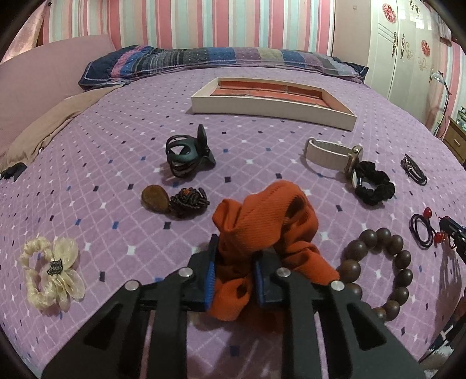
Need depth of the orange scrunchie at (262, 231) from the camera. 8.9 centimetres
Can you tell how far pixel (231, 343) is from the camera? 8.6 centimetres
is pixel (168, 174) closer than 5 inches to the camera No
